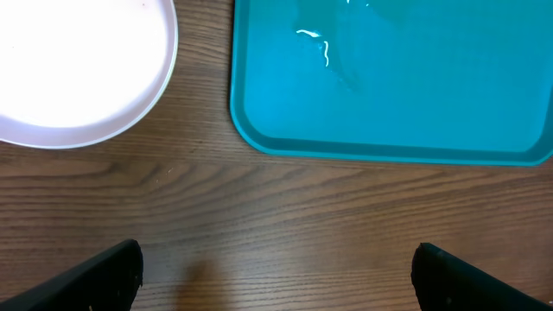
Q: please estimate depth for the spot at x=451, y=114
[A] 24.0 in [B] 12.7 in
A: [B]
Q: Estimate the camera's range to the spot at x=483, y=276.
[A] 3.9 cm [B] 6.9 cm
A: [B]
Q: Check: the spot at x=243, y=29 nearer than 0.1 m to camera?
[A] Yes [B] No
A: [B]
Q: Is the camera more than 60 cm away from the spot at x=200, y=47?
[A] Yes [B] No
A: [B]
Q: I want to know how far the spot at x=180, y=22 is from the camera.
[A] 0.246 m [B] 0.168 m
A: [A]
